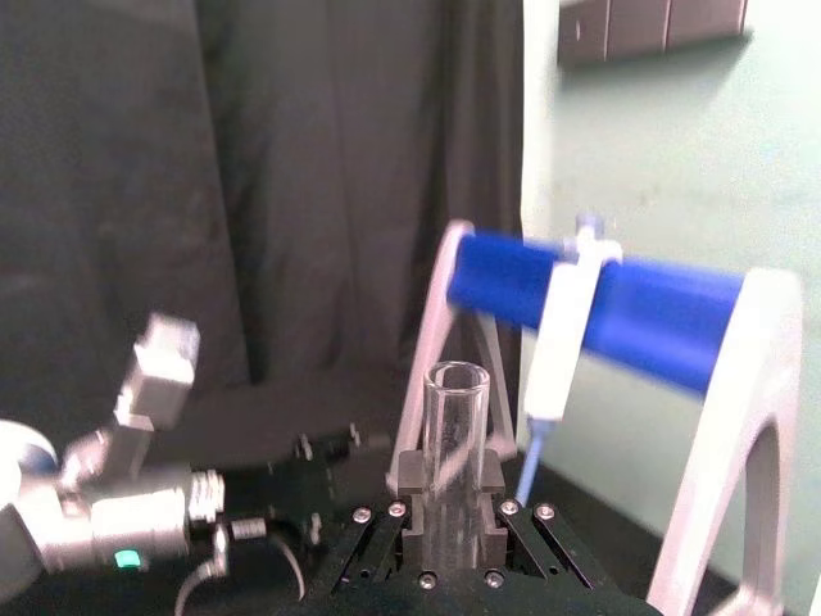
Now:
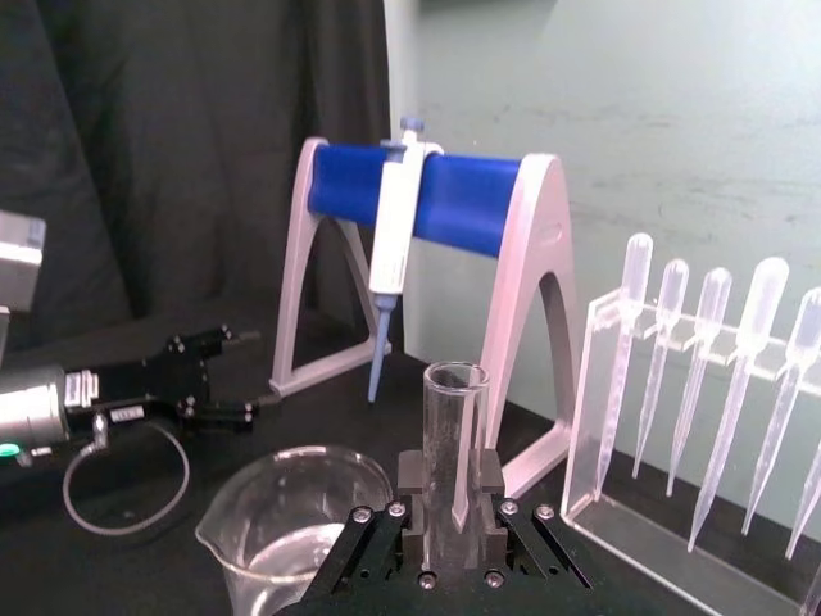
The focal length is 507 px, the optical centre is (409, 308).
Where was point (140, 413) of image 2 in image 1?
[262, 530]
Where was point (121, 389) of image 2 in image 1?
[245, 501]
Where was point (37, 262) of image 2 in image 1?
[185, 378]
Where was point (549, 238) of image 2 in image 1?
[776, 375]
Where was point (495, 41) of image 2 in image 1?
[647, 118]
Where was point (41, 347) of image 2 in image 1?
hidden
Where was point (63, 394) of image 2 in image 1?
[188, 500]
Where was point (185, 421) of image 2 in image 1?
[308, 547]
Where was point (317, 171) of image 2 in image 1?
[461, 260]
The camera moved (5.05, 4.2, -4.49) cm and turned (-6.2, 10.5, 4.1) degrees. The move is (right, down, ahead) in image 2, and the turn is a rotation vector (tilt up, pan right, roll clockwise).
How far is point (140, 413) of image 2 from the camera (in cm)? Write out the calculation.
In image 1: (262, 530)
Lens distortion: small
Without the rotation = (262, 530) rotated by (6.2, -10.5, -4.1) degrees = (179, 493)
Disparity in y = 493 - 413 = 80 px
Pixels from centre = 493 - 308 = 185 px
Depth = (focal length * move down - pixels from centre * move ahead) / disparity = (507 * 4.2 - 185 * (-4.49)) / 80 = (2129.4 - (-830.65)) / 80 = 2960.05 / 80 = 37.0 cm
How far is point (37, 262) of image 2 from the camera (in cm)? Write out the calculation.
In image 1: (185, 378)
Lens distortion: small
Without the rotation = (185, 378) rotated by (6.2, -10.5, -4.1) degrees = (71, 348)
Disparity in y = 348 - 262 = 86 px
Pixels from centre = 348 - 308 = 40 px
Depth = (focal length * move down - pixels from centre * move ahead) / disparity = (507 * 4.2 - 40 * (-4.49)) / 86 = (2129.4 - (-179.6)) / 86 = 2309 / 86 = 26.8 cm
